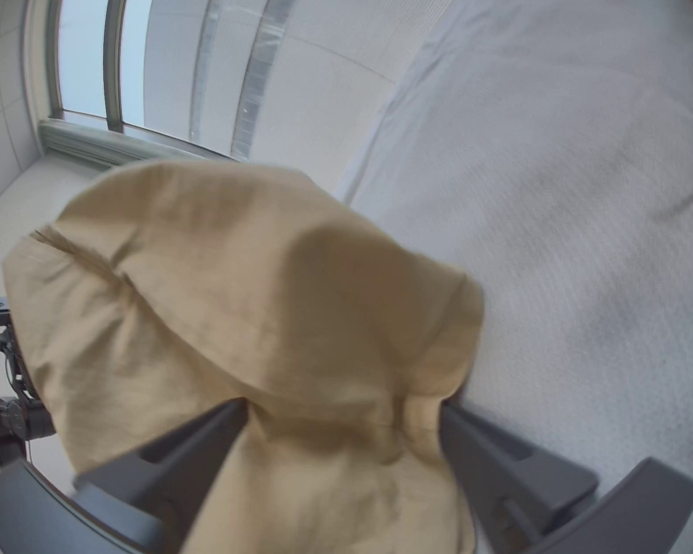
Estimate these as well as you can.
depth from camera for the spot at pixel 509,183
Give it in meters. Maybe 0.093 m.
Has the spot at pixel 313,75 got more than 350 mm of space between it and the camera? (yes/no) Yes
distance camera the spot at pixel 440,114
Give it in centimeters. Roughly 19.9 cm from the viewpoint.
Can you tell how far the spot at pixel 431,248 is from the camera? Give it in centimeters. Looks like 14.0 cm.
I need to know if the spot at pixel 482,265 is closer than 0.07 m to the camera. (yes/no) No
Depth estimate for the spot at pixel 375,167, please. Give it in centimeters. Estimated at 38.1 cm.
